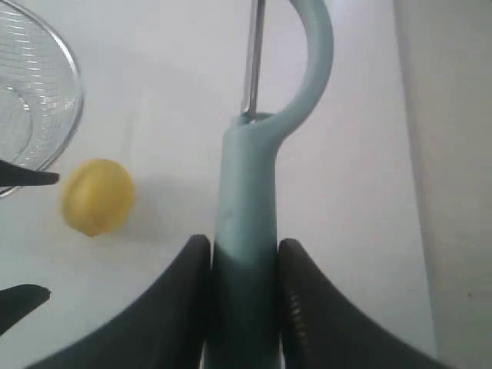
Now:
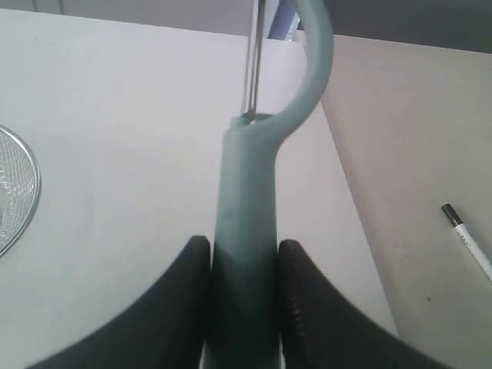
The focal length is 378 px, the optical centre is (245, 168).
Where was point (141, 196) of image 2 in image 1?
[186, 133]
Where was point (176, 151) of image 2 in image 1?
[230, 88]
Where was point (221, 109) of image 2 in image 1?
[285, 48]
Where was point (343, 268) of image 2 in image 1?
[390, 254]
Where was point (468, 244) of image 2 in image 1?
out of view
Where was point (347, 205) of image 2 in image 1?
[406, 185]
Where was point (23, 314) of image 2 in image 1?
[48, 242]
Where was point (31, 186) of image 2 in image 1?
[71, 99]
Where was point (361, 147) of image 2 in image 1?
[431, 121]
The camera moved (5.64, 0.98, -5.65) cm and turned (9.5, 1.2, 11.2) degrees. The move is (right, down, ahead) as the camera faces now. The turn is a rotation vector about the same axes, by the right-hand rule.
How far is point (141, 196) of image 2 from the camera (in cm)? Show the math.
In image 1: (186, 133)
Lens distortion: small
With the camera's turn undone = (186, 133) rotated by (-9.5, -1.2, -11.2) degrees = (178, 208)
Shift in x = 178 − 141 = 37 px
Pixels from centre = 178 − 245 = -67 px
Depth = (focal length × move right − pixels from centre × move ahead) ÷ shift = (378 × 5.64 − (-67) × (-5.65)) ÷ 37 = (2131.92 − 378.55) ÷ 37 = 1753.37 ÷ 37 = 47.4 cm
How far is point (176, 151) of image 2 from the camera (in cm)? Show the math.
In image 1: (230, 88)
Lens distortion: small
With the camera's turn undone = (230, 88) rotated by (-9.5, -1.2, -11.2) degrees = (214, 156)
Shift in x = 214 − 176 = 38 px
Pixels from centre = 214 − 245 = -31 px
Depth = (focal length × move right − pixels from centre × move ahead) ÷ shift = (378 × 5.64 − (-31) × (-5.65)) ÷ 38 = (2131.92 − 175.15) ÷ 38 = 1956.77 ÷ 38 = 51.5 cm
